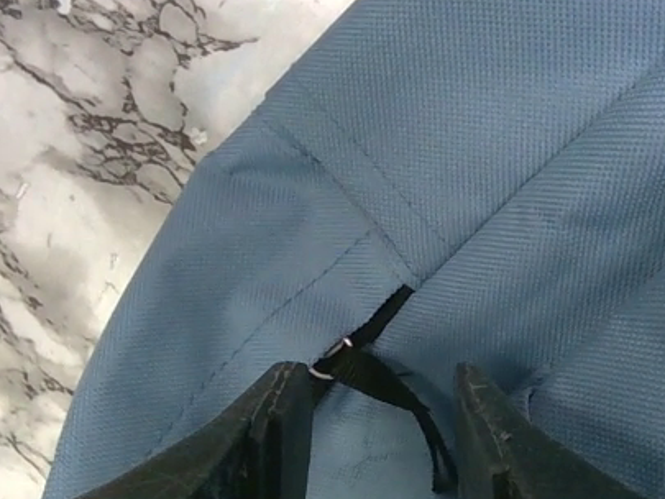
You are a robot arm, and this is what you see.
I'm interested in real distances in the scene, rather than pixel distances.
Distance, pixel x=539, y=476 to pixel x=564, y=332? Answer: A string stretched from pixel x=539, y=476 to pixel x=564, y=332 would measure 6.3cm.
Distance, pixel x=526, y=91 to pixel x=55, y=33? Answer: A string stretched from pixel x=526, y=91 to pixel x=55, y=33 would measure 14.2cm.
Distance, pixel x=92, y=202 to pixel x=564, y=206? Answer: A string stretched from pixel x=92, y=202 to pixel x=564, y=206 would measure 14.2cm.
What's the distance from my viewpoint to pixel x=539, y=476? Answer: Pixel x=539, y=476 has a depth from the camera of 8.2cm.
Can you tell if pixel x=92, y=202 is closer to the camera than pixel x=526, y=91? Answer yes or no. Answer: No
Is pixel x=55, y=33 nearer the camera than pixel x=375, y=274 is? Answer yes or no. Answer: No
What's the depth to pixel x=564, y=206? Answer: By my estimate, pixel x=564, y=206 is 13.7cm from the camera.
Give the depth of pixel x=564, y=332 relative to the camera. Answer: The photo places pixel x=564, y=332 at a depth of 14.0cm.
